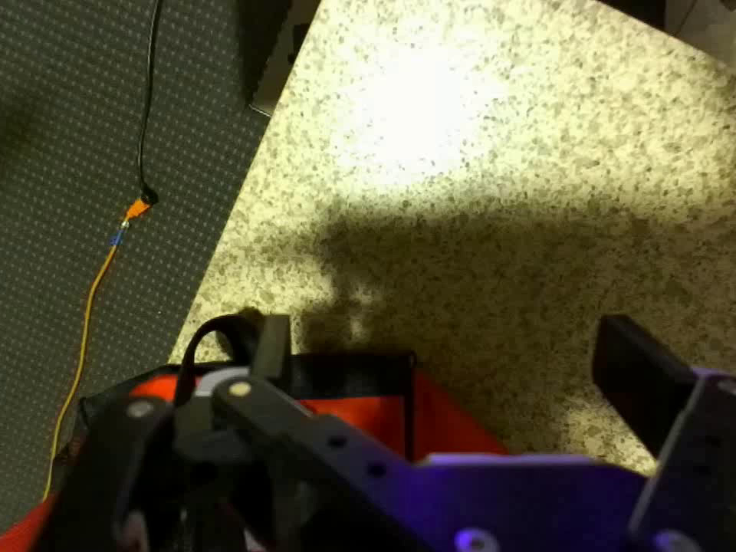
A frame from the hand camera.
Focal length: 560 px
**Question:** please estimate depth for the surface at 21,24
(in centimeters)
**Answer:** 131.9 cm

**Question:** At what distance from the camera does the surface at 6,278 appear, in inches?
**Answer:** 57.0 in

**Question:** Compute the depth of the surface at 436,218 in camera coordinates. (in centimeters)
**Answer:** 35.7 cm

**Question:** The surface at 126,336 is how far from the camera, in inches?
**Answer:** 57.5 in

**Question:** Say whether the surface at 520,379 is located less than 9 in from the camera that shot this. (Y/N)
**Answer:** N

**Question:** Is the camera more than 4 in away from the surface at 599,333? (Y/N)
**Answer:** Y

